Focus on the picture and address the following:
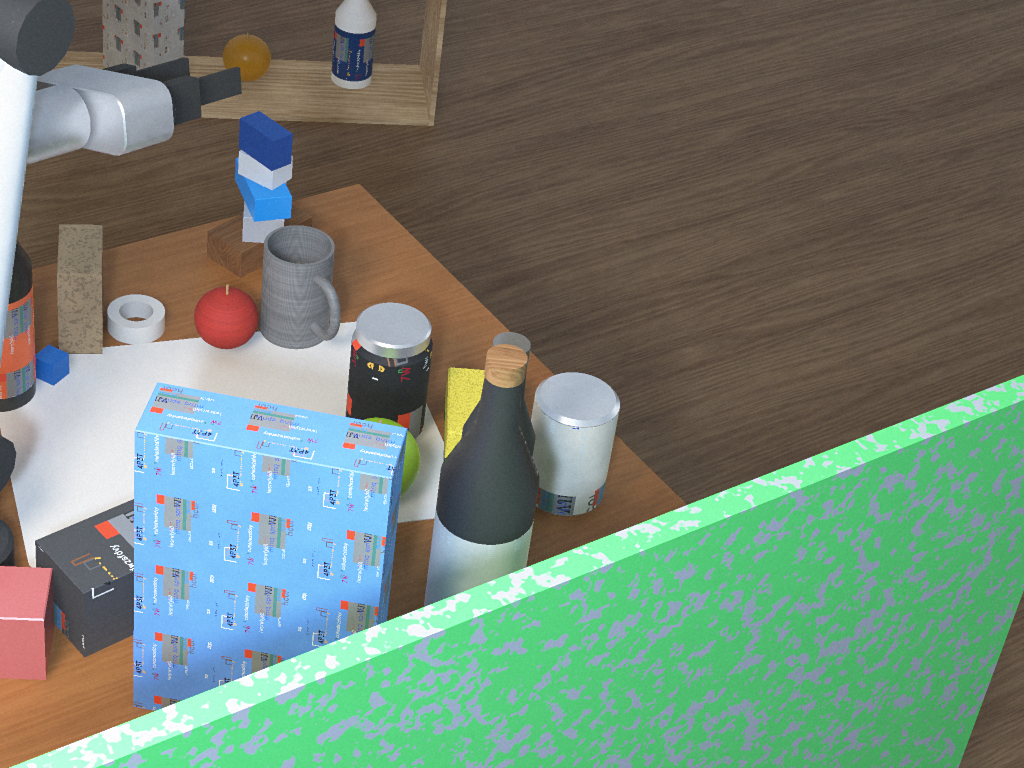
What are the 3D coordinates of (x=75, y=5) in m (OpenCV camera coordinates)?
(-0.769, -0.667, 3.662)

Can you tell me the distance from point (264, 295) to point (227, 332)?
2.16 inches

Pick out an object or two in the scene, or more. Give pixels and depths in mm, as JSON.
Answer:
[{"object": "block", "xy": [265, 140], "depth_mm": 1998}, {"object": "box", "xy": [80, 288], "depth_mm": 1887}]

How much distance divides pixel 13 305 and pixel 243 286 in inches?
12.04

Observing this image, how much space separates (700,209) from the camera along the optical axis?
3.37 m

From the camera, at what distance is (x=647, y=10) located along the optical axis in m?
3.89

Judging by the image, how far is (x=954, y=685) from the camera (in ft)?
5.16

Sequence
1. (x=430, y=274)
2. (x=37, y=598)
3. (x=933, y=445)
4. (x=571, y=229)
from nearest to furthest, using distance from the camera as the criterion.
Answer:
1. (x=933, y=445)
2. (x=37, y=598)
3. (x=430, y=274)
4. (x=571, y=229)

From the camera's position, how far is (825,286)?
324.0cm

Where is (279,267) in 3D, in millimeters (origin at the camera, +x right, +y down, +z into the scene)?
(-215, -108, 1923)

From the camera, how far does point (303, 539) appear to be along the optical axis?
1.47 meters

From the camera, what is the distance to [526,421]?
1.68 metres

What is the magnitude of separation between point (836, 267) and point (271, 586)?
1.94 meters

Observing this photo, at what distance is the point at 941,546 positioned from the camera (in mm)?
1430

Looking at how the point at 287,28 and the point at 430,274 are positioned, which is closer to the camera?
the point at 430,274

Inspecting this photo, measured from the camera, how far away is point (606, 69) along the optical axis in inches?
145.65

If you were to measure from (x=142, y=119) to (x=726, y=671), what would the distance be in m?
0.61

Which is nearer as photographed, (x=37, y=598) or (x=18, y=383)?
(x=37, y=598)
